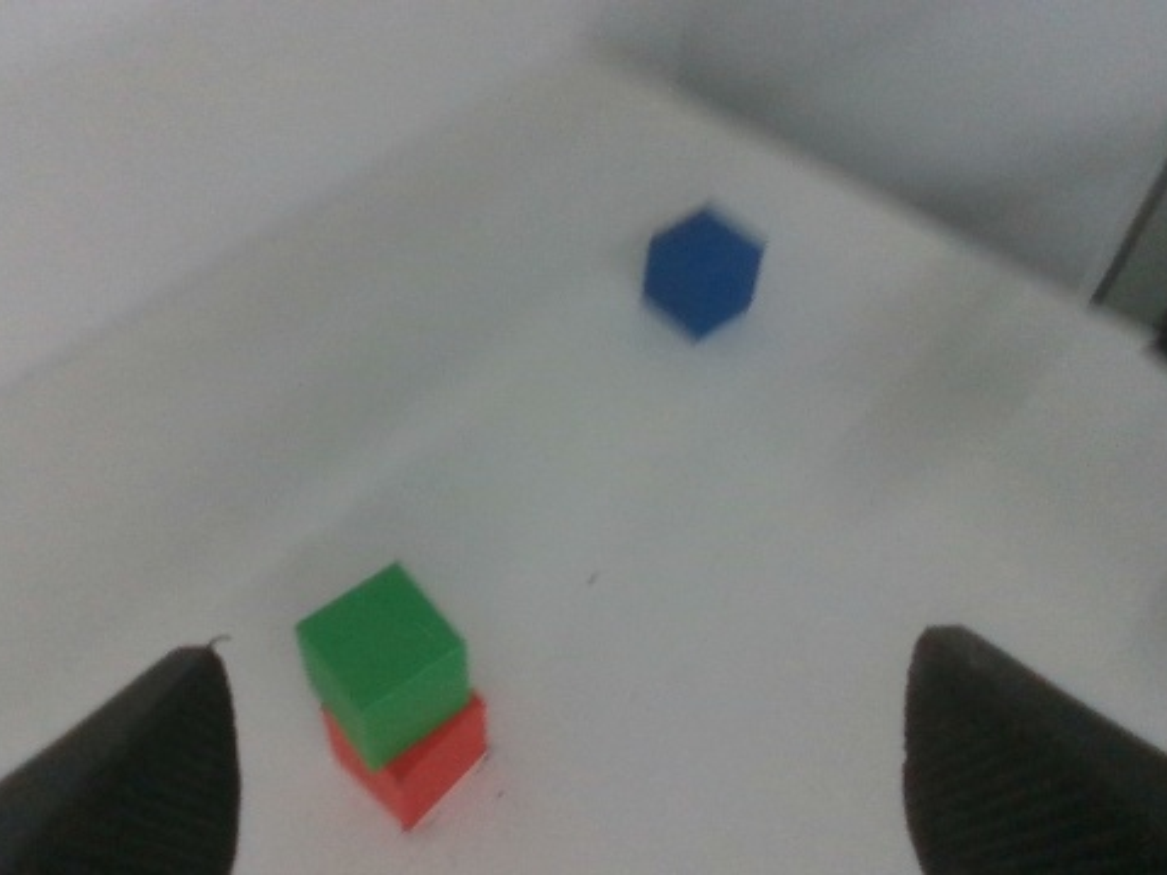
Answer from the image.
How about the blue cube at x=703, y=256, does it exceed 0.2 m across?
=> nope
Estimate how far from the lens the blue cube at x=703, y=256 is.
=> Maybe 65.5 cm.
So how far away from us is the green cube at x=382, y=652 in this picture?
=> Maybe 43.3 cm.
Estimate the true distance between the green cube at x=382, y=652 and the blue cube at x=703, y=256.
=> About 33.5 cm, straight-line.
